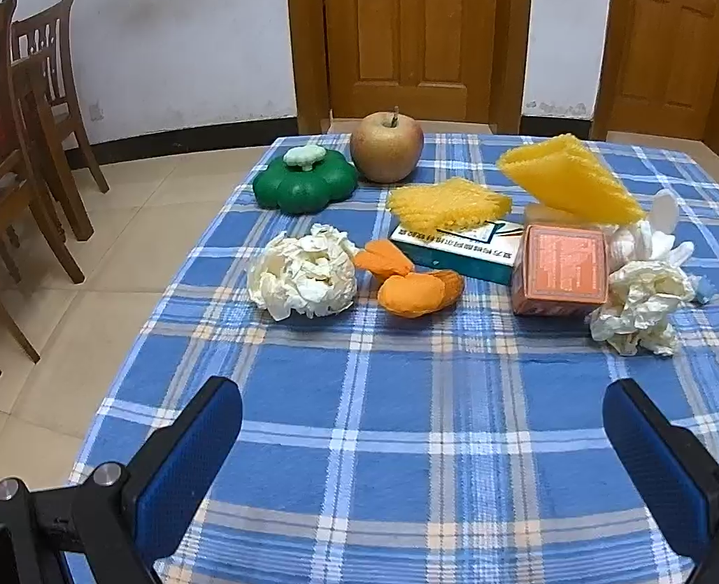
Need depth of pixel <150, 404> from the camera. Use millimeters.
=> 226 mm
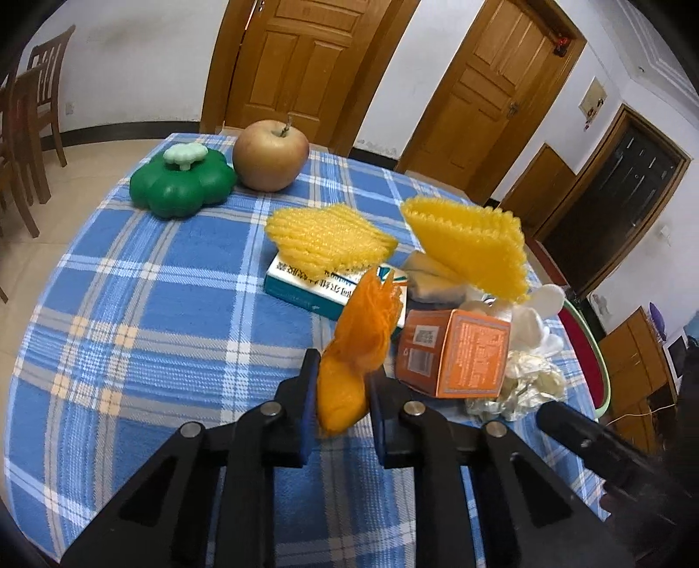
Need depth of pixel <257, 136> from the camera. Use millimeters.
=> 188 mm
